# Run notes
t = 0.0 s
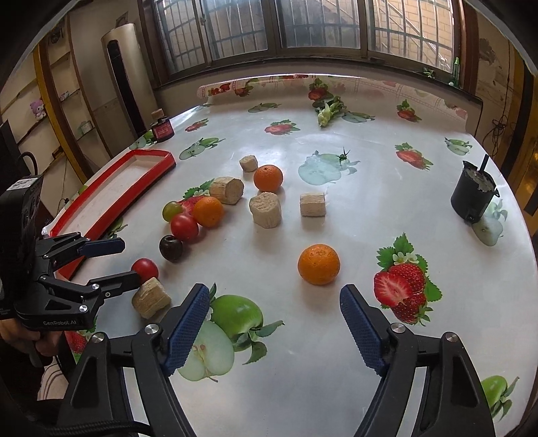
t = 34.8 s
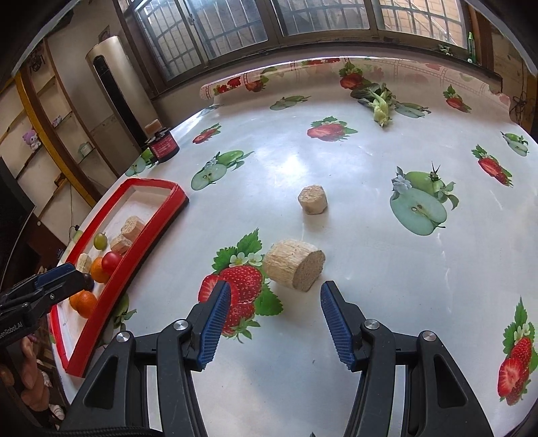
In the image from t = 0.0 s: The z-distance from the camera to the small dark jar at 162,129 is 44.9 cm.
